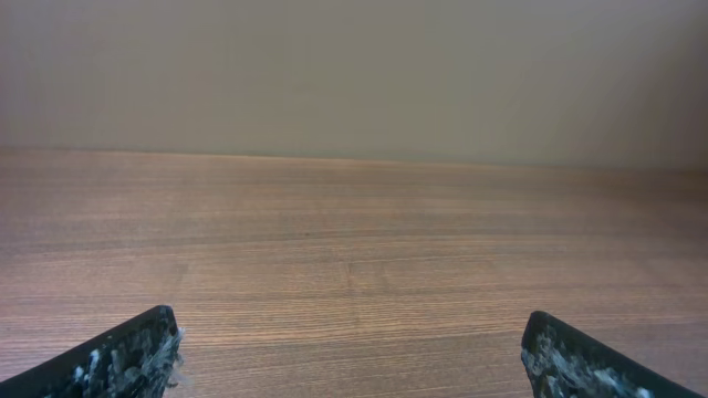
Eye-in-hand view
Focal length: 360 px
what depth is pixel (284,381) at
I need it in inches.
10.3
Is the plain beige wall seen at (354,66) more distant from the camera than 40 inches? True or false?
false
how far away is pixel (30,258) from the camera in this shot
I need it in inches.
13.4
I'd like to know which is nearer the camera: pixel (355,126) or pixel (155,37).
pixel (155,37)
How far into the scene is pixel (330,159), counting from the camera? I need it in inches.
24.3
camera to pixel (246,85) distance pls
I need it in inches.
21.9
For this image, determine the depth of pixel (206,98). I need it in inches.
21.9
